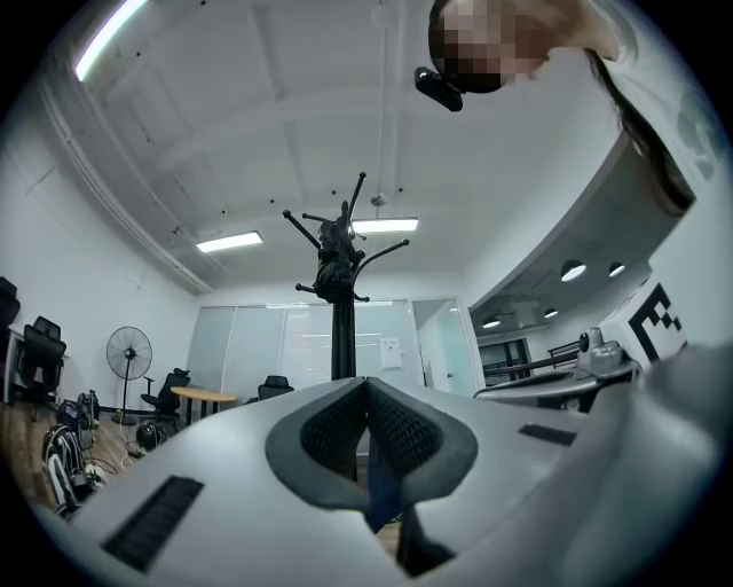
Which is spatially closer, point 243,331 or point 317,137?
point 317,137

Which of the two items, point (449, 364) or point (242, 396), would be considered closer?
point (242, 396)

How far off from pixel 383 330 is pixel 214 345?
3.32m

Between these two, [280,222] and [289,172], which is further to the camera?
[280,222]

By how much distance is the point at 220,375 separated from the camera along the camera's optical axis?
2451 mm

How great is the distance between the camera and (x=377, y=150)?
2.09m

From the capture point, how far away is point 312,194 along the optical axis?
265.5cm

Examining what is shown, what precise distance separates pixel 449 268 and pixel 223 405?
16.278 ft

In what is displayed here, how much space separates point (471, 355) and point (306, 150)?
418.7 centimetres

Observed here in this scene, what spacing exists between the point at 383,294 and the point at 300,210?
86.28 inches

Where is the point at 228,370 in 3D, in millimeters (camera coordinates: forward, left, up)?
(2494, 2513, -1421)

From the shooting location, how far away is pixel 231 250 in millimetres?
3081

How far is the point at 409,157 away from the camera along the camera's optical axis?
2.16 meters

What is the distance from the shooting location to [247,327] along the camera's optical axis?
113.89 inches

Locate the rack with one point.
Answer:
(340,310)

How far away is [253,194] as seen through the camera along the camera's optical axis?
2.46 m

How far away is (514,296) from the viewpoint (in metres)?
3.72

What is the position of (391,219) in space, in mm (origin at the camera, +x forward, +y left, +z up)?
(2167, -323, 970)
